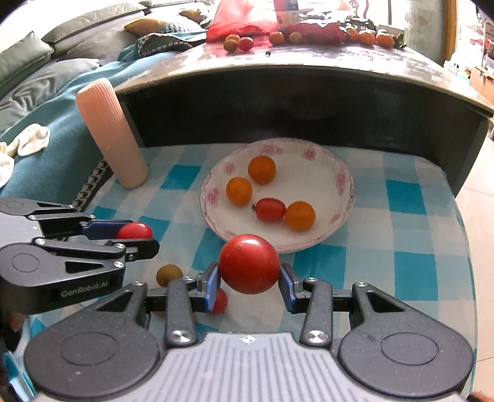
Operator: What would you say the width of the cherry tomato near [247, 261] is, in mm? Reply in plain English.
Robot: Just about 37 mm.
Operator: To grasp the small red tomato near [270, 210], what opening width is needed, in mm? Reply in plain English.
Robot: Somewhere near 26 mm.
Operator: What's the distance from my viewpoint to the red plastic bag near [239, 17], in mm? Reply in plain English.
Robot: About 502 mm from the camera.
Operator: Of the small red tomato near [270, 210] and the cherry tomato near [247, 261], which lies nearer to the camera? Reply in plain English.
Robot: The cherry tomato.
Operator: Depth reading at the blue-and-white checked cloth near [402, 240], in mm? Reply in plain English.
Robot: Somewhere near 217 mm.
